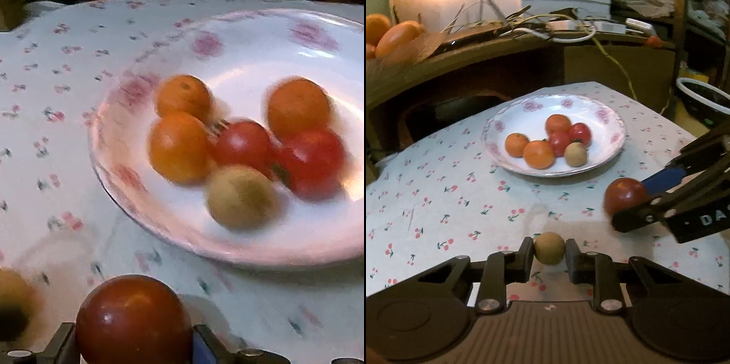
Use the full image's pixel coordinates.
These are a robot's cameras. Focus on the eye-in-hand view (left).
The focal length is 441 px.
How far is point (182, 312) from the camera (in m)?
0.137
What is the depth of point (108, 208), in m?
0.227
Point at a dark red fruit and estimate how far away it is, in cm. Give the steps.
Pixel: (133, 329)
Endpoints: (75, 332), (192, 332)
Apparent span = 192 − 75 = 117 px
True span ≈ 3.7 cm
Depth = focal length × true span / apparent span = 441 × 3.7 / 117 = 13.9 cm
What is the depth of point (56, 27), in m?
0.364
